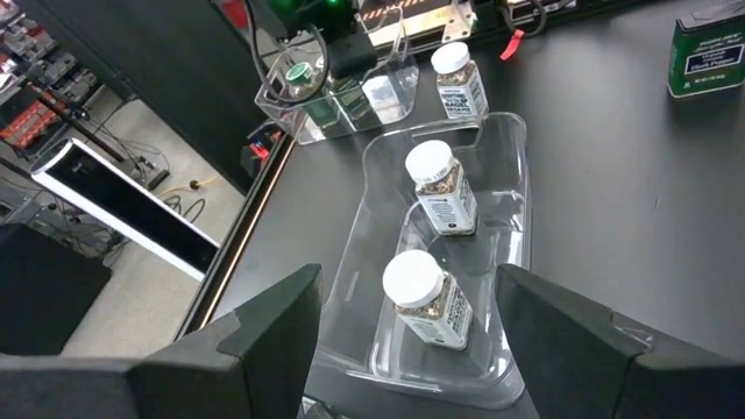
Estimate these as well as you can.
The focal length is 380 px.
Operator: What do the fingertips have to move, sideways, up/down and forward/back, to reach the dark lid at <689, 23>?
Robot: 11 inches right, then 4 inches up, then 12 inches forward
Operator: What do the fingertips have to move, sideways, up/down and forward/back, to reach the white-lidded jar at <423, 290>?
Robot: 1 inch right, then 4 inches down, then 6 inches forward
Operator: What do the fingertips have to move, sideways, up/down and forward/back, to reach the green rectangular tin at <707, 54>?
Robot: 12 inches right, then 3 inches up, then 12 inches forward
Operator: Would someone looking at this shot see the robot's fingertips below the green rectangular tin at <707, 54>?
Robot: yes
